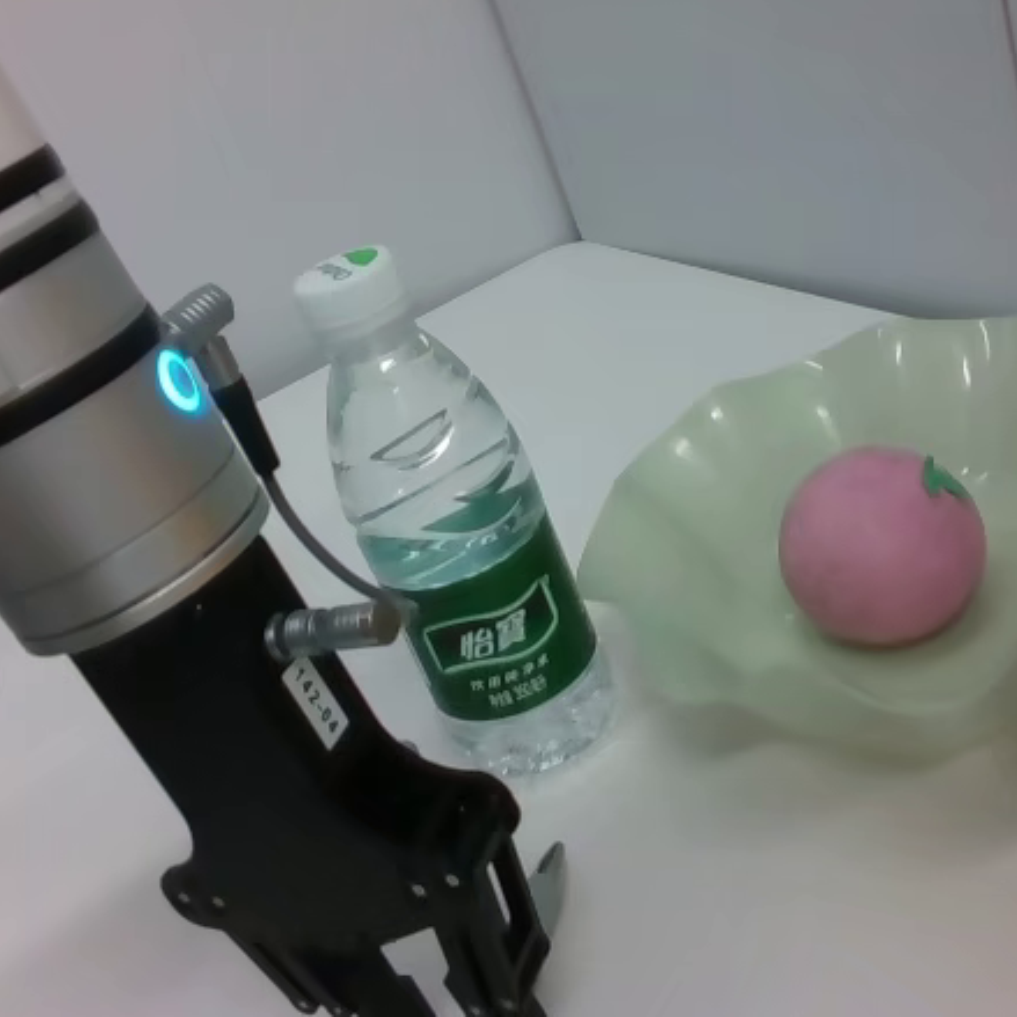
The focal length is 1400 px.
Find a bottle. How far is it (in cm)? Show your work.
Pixel: (439, 494)
Endpoints: (340, 255), (553, 766)
Size in the image = sqrt((553 - 340)^2 + (766 - 255)^2) = 554 px
True size: about 17.7 cm
Depth = focal length * true size / size in the image = 1400 * 17.7 / 554 = 44.7 cm
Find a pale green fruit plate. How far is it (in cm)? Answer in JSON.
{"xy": [1015, 401], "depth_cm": 50.5}
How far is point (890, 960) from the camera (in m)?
0.352
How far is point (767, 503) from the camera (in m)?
0.513
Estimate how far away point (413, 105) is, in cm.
86.0
